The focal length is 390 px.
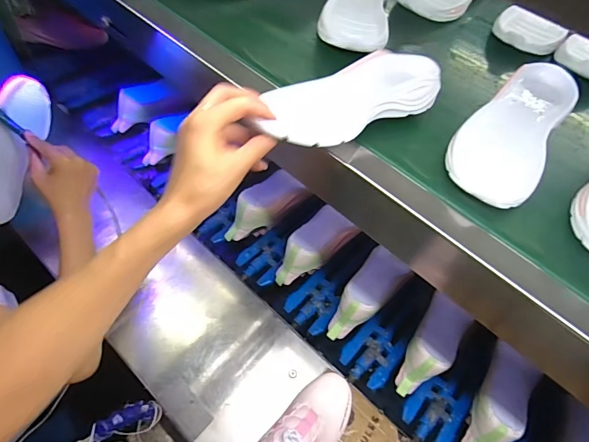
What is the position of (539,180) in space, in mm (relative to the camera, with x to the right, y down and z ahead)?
(261, -44, 411)

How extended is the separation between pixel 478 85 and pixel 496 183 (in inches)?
7.58

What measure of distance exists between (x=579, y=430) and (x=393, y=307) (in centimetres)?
33.5

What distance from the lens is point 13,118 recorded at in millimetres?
595

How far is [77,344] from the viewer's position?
0.950 ft

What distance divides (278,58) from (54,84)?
2.690 ft

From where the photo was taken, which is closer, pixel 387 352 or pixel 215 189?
pixel 215 189

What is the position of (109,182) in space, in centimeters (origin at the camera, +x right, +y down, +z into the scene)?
(-47.5, -9.9, 98.9)

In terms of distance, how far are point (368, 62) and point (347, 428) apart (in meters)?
0.539

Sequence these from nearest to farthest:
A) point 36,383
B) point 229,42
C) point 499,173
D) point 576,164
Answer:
point 36,383 → point 499,173 → point 576,164 → point 229,42

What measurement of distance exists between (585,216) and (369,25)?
360mm

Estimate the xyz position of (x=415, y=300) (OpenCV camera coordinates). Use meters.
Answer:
(0.247, 0.162, 0.783)

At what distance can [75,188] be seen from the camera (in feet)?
1.863

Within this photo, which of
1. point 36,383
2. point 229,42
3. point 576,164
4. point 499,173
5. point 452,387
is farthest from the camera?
point 452,387

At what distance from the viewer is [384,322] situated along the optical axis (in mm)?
758

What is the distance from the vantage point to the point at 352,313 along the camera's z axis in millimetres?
664

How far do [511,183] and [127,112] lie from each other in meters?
0.827

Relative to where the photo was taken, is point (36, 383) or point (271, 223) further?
point (271, 223)

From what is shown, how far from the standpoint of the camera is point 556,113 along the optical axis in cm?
45.4

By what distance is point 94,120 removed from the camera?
36.96 inches

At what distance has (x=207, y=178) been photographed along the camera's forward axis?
31.7 cm

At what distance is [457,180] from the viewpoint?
15.81 inches

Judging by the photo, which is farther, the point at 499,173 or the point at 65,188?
the point at 65,188
